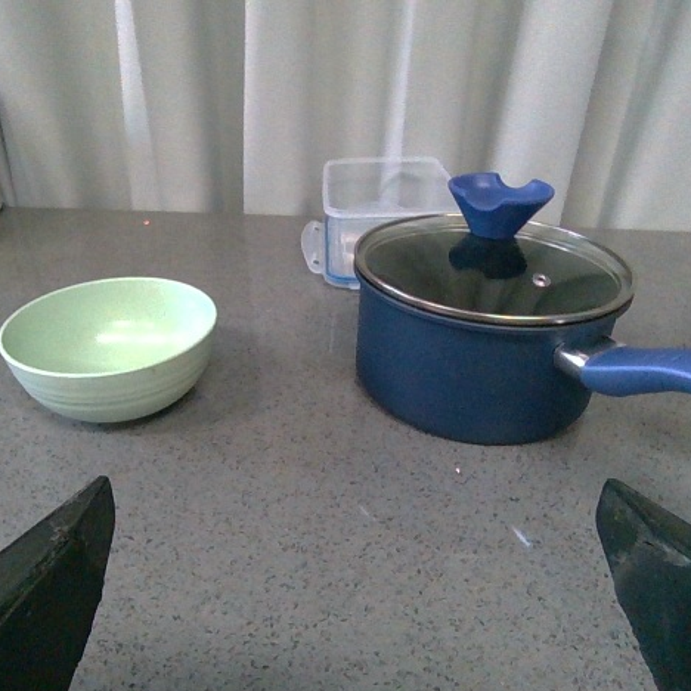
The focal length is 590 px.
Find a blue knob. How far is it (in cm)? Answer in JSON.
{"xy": [496, 210], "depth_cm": 33.0}
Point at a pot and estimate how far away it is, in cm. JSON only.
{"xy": [499, 321], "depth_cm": 30.1}
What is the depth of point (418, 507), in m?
0.308
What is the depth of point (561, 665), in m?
0.233
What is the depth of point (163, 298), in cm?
42.5
